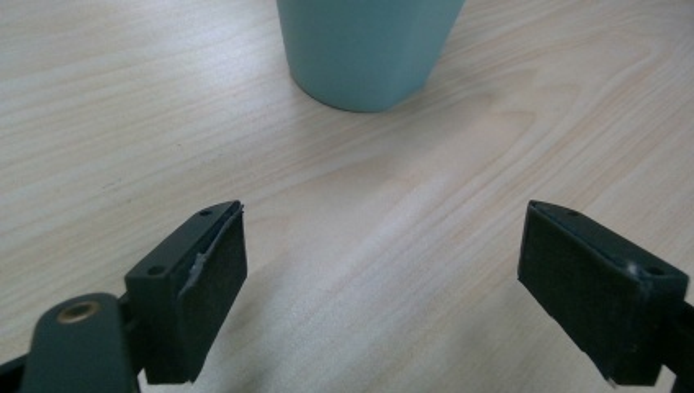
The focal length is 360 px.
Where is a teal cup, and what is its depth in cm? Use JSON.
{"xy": [362, 45], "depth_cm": 13.4}
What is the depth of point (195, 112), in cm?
15.6
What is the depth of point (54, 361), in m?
0.051
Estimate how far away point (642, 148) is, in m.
0.172
